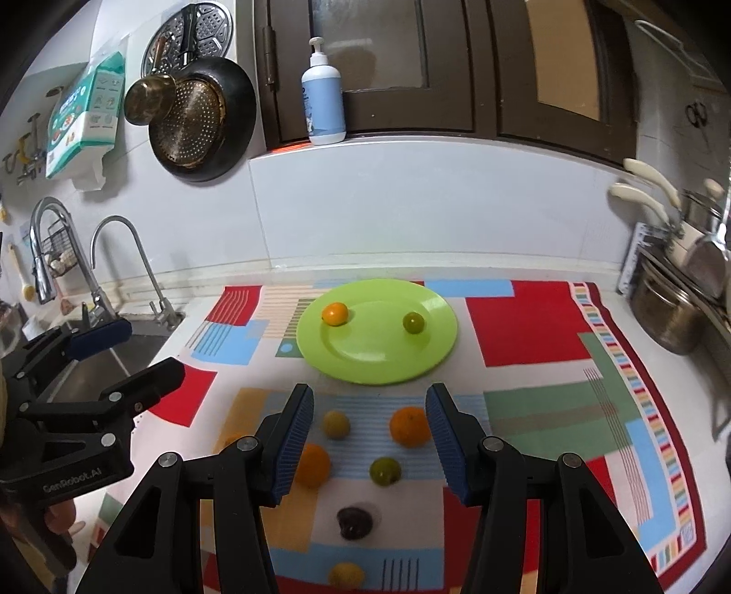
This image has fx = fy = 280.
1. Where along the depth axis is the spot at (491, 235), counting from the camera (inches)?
Estimated at 16.8 in.
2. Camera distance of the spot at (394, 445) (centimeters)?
25.6 cm, roughly.
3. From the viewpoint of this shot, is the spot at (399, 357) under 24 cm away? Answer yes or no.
No.
